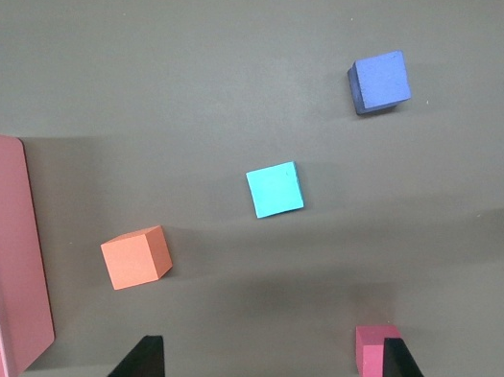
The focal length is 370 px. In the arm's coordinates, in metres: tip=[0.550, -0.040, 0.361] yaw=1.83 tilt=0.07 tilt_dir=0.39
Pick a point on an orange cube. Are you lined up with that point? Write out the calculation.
Orange cube: pixel (136, 256)
Going straight down, the gripper lands at: (289, 208)
Offset right in the image ~ -0.194 m
Offset up in the image ~ -0.047 m
Image right, in the arm's axes = (cos(yaw), sin(yaw)) = (cos(1.83), sin(1.83)) = (-0.256, 0.967)
Image up, in the arm's axes = (-sin(yaw), cos(yaw)) = (-0.967, -0.256)
Move = offset right * image right + offset up * image up = -0.194 * (-0.256, 0.967) + (-0.047) * (-0.967, -0.256) = (0.095, -0.176) m
New position = tip + move = (0.550, -0.040) + (0.095, -0.176) = (0.645, -0.216) m
Distance to move = sqrt(0.095**2 + (-0.176)**2) = 0.200 m
Lined up (within 0.02 m)? 0.200 >= 0.02, so no
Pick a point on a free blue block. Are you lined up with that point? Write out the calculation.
Free blue block: pixel (377, 77)
Going straight down, the gripper lands at: (289, 208)
Offset right in the image ~ 0.113 m
Offset up in the image ~ 0.169 m
Image right, in the arm's axes = (cos(yaw), sin(yaw)) = (cos(1.83), sin(1.83)) = (-0.256, 0.967)
Image up, in the arm's axes = (-sin(yaw), cos(yaw)) = (-0.967, -0.256)
Move = offset right * image right + offset up * image up = 0.113 * (-0.256, 0.967) + 0.169 * (-0.967, -0.256) = (-0.192, 0.066) m
New position = tip + move = (0.550, -0.040) + (-0.192, 0.066) = (0.358, 0.026) m
Distance to move = sqrt((-0.192)**2 + 0.066**2) = 0.203 m
Lined up (within 0.02 m)? 0.203 >= 0.02, so no
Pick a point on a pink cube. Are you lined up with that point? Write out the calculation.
Pink cube: pixel (369, 336)
Going straight down, the gripper lands at: (289, 208)
Offset right in the image ~ 0.110 m
Offset up in the image ~ -0.181 m
Image right, in the arm's axes = (cos(yaw), sin(yaw)) = (cos(1.83), sin(1.83)) = (-0.256, 0.967)
Image up, in the arm's axes = (-sin(yaw), cos(yaw)) = (-0.967, -0.256)
Move = offset right * image right + offset up * image up = 0.110 * (-0.256, 0.967) + (-0.181) * (-0.967, -0.256) = (0.147, 0.153) m
New position = tip + move = (0.550, -0.040) + (0.147, 0.153) = (0.697, 0.113) m
Distance to move = sqrt(0.147**2 + 0.153**2) = 0.212 m
Lined up (within 0.02 m)? 0.212 >= 0.02, so no
